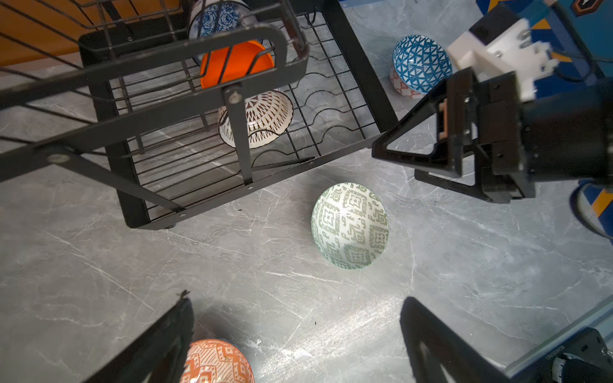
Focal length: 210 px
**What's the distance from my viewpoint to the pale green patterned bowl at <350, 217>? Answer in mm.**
363 mm.

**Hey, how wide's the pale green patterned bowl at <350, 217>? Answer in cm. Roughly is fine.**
12 cm.

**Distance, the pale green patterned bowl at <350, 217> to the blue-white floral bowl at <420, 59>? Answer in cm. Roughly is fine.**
34 cm.

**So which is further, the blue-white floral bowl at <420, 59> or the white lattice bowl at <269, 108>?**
The blue-white floral bowl.

